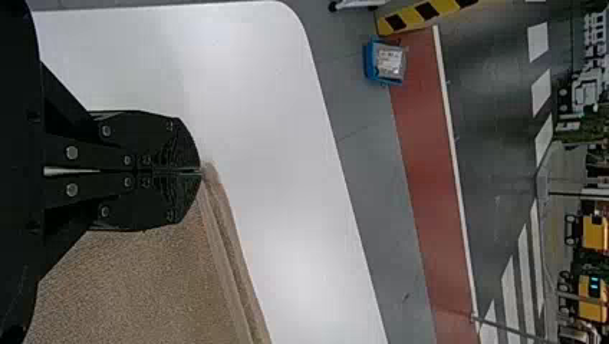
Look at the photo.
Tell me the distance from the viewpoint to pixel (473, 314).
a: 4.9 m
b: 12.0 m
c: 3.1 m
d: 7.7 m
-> c
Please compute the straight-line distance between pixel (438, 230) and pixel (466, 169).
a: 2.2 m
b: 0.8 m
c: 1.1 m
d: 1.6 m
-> b
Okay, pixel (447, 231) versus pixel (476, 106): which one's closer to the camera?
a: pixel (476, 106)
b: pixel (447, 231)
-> b
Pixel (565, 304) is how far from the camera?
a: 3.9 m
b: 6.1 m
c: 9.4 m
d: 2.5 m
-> b
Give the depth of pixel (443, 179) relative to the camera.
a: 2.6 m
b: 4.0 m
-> a
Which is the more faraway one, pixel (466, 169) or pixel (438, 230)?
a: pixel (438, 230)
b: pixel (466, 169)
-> b
